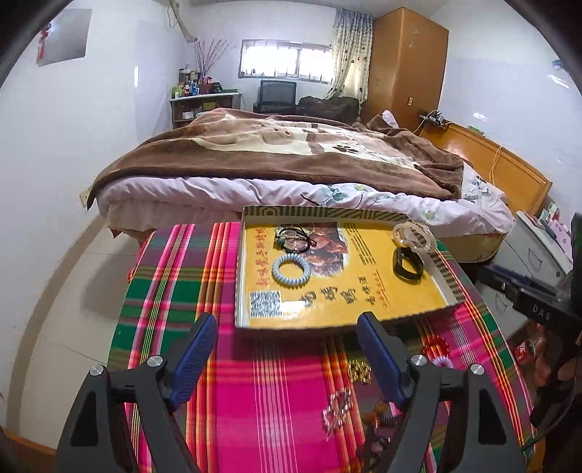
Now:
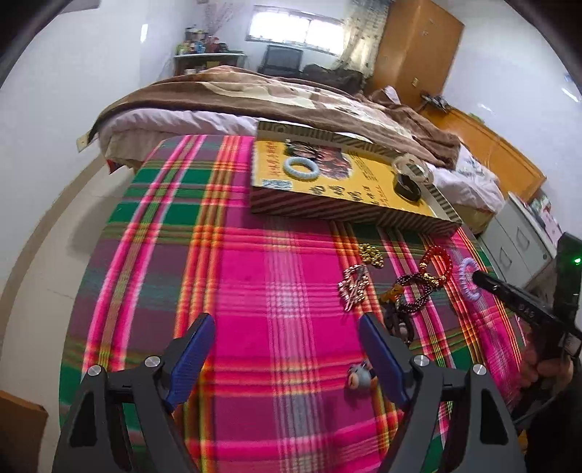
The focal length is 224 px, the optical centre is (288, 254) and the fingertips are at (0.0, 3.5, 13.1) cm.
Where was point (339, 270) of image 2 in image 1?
[325, 396]
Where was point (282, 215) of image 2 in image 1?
[271, 338]
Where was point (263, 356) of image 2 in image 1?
out of view
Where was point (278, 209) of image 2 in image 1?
[266, 336]
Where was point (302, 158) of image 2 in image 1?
[293, 255]
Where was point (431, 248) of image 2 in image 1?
[428, 340]
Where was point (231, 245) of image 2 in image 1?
[224, 379]
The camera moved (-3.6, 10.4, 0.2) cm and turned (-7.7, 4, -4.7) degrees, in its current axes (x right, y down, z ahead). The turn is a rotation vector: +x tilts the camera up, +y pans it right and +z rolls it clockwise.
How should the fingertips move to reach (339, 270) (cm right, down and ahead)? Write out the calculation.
Match in image 1: (325, 396)
Lens distortion: too large to triangulate
Estimated depth ≈ 20.9 cm
Right of the camera = (x - centre x) × depth / focal length = (339 - 288) × 20.9 / 224 = 4.8 cm
Down from the camera = (y - centre y) × depth / focal length = (270 - 254) × 20.9 / 224 = 1.5 cm
From the fingertips = (right, down, depth) - fingertips = (4.8, 1.5, 20.9) - (0.0, 3.5, 13.1) = (4.8, -2.0, 7.8) cm
If I closed now, would that point be between the fingertips? no
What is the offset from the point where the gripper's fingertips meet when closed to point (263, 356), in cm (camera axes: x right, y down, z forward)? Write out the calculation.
Match in image 1: out of view, so can't triangulate
Estimated depth ≈ 14.4 cm
Right of the camera ≈ -1.7 cm
Down from the camera ≈ 7.1 cm
From the fingertips = (right, down, depth) - fingertips = (-1.7, 7.1, 14.4) - (0.0, 3.5, 13.1) = (-1.7, 3.6, 1.3) cm
If I closed now, would that point be between the fingertips? no
